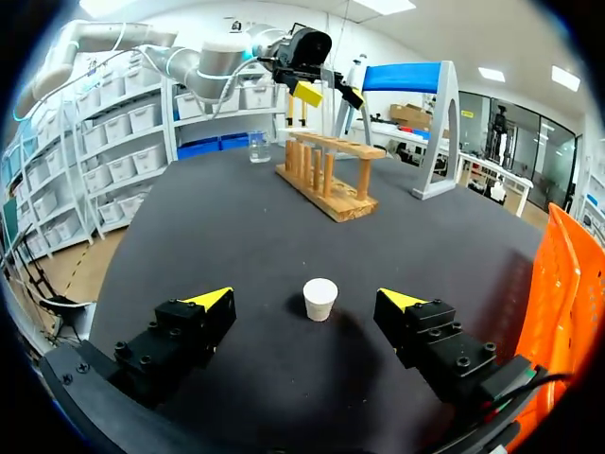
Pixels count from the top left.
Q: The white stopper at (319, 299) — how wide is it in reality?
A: About 18 mm
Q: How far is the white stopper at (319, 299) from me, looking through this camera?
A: About 114 mm
